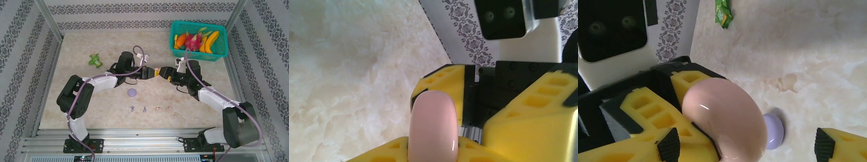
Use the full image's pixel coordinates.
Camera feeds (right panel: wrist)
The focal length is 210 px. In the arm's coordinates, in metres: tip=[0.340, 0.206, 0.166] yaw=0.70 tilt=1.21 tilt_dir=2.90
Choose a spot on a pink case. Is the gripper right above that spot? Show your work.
Pink case: pixel (726, 124)
Where the gripper would land: (748, 138)
Error right in the picture ≈ 0.000 m
Error up in the picture ≈ 0.006 m
Picture right, in the arm's axes = (cos(yaw), sin(yaw)) = (cos(0.70), sin(0.70)) = (0.765, 0.644)
Picture up, in the arm's axes = (-sin(yaw), cos(yaw)) = (-0.644, 0.765)
Move = error right × picture right + error up × picture up = 0.000 × (0.765, 0.644) + 0.006 × (-0.644, 0.765) = (-0.004, 0.005) m
Target = tip + move = (0.340, 0.206) + (-0.004, 0.005) = (0.336, 0.211) m
Length of the move = √((-0.004)² + 0.005²) = 0.006 m
Lined up (within 0.02 m)? 0.006 < 0.02, so yes
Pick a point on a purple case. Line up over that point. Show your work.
Purple case: pixel (774, 131)
Where the gripper would land: (748, 138)
Error right in the picture ≈ -0.141 m (measured in the arm's xy plane; from this camera angle, the point appears right of the landing spot)
Error up in the picture ≈ 0.018 m
Picture right, in the arm's axes = (cos(yaw), sin(yaw)) = (cos(0.70), sin(0.70)) = (0.765, 0.644)
Picture up, in the arm's axes = (-sin(yaw), cos(yaw)) = (-0.644, 0.765)
Move = error right × picture right + error up × picture up = -0.141 × (0.765, 0.644) + 0.018 × (-0.644, 0.765) = (-0.119, -0.077) m
Target = tip + move = (0.340, 0.206) + (-0.119, -0.077) = (0.221, 0.129) m
Length of the move = √((-0.119)² + (-0.077)²) = 0.142 m
Lined up before moving (within 0.02 m)? 0.142 ≥ 0.02, so no
